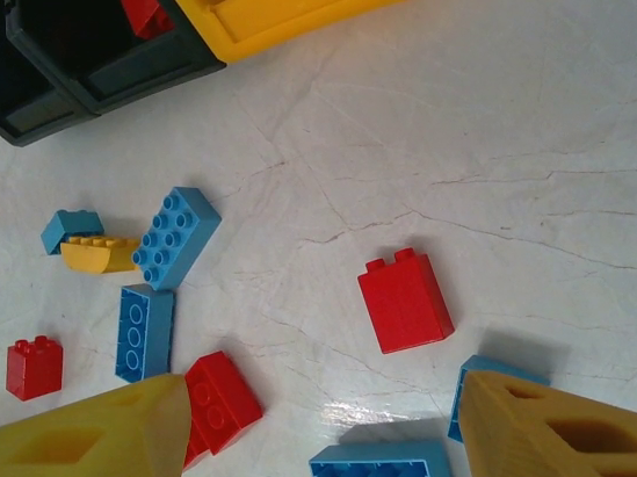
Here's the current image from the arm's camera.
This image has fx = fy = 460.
How wide does the red brick at [405, 300] measure?
(A) 1.4 in (B) 2.0 in
Answer: (A) 1.4 in
What is the distance between the camera and the long blue brick at [179, 236]?
(A) 20.6 in (B) 6.0 in (C) 3.2 in (D) 11.1 in
Answer: (D) 11.1 in
